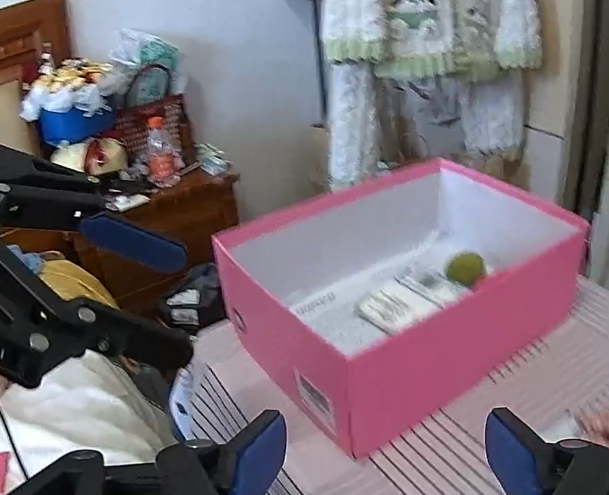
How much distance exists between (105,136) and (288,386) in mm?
1094

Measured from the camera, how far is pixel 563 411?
38.7cm

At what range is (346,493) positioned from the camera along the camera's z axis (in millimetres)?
350

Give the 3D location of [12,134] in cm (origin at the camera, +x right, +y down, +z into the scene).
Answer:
(-75.0, -30.1, 118.3)

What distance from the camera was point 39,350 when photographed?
163 mm

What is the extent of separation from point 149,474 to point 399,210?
1.699ft

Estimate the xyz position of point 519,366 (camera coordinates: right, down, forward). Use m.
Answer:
(0.193, 0.106, 0.442)

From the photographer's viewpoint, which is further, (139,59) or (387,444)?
(139,59)

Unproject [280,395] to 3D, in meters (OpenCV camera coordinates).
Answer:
(-0.022, 0.126, 0.444)

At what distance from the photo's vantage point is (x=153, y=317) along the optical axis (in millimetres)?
1317

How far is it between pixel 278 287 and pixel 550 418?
0.943 feet

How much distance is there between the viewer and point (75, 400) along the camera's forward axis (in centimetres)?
77.8

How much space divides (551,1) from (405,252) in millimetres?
1007

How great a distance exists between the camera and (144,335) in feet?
0.663

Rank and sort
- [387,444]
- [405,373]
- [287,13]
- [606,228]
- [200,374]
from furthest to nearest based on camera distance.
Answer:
1. [287,13]
2. [606,228]
3. [200,374]
4. [387,444]
5. [405,373]

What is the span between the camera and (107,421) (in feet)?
2.460

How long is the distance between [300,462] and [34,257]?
3.326 ft

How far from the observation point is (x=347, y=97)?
118.1 centimetres

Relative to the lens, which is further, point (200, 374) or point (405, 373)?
point (200, 374)

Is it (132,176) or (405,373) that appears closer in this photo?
(405,373)

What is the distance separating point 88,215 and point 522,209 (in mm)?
413

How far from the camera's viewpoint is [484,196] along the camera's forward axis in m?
0.546

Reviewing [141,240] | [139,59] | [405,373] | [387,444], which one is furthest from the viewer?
[139,59]
